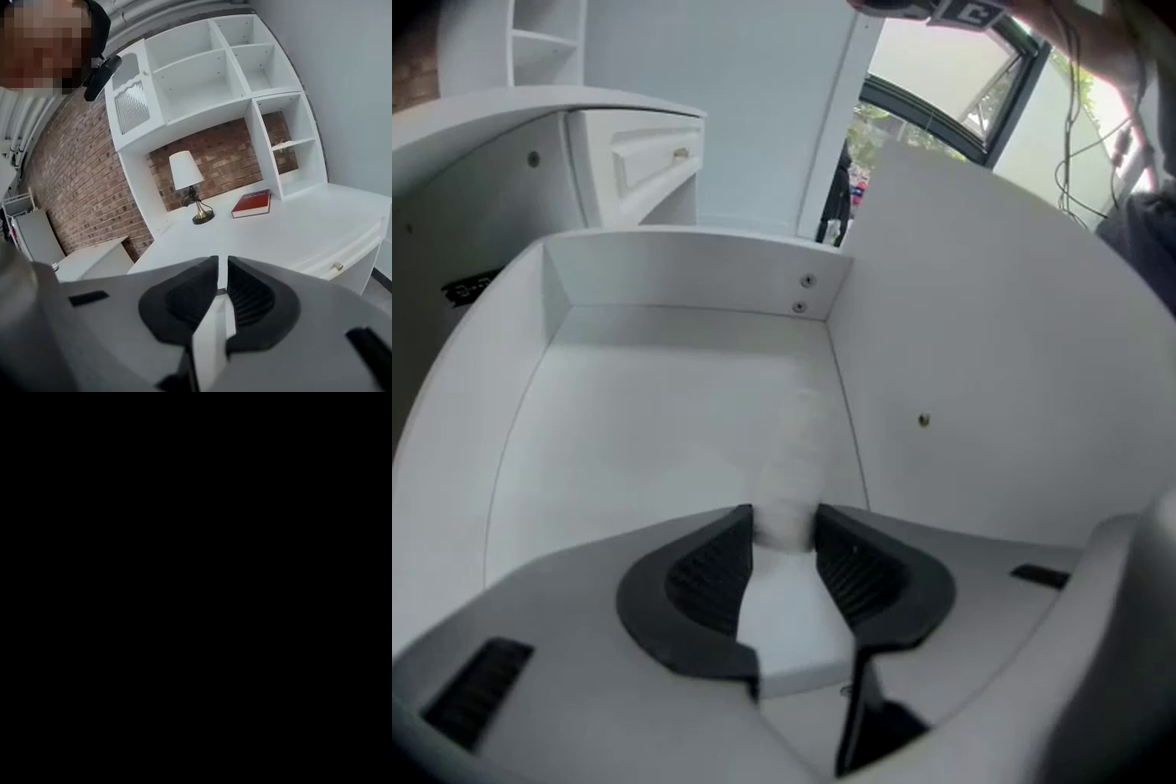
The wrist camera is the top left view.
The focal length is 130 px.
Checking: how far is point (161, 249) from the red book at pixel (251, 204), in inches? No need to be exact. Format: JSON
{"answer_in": 19}

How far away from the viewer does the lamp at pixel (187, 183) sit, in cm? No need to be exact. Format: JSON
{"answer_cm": 62}

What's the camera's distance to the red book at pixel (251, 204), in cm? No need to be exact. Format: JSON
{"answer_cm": 56}

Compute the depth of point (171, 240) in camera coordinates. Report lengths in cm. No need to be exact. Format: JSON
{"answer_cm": 63}

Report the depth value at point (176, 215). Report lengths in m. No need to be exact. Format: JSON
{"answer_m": 0.90}

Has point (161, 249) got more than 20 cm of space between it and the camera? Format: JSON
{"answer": true}

